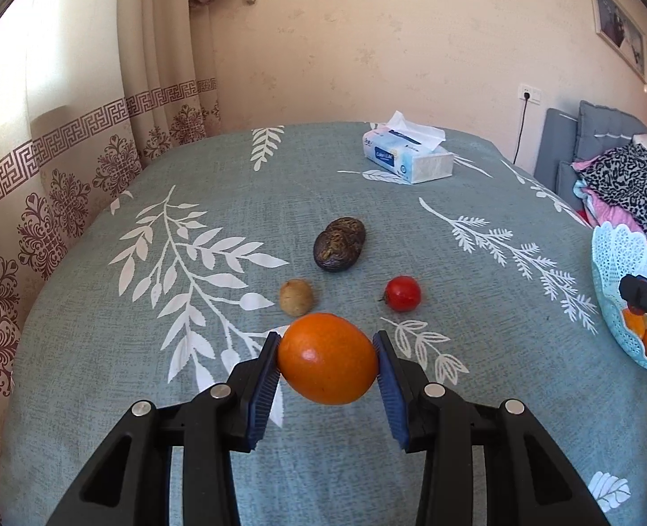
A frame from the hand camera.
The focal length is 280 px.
How big is the depth gap between the point at (131, 153) and the point at (321, 412)? In inches, please. Digits only.
=> 11.5
please estimate depth for the point at (498, 195)
In inches, please. Digits only.
=> 13.9
which one is more distant the point at (409, 130) or the point at (418, 411)
=> point at (409, 130)
Guess how far the point at (393, 123) is from the lens. In inches, please. Digits only.
=> 16.5
Depth of the point at (412, 114) from the viewer? In inches, please. Digits only.
=> 41.8
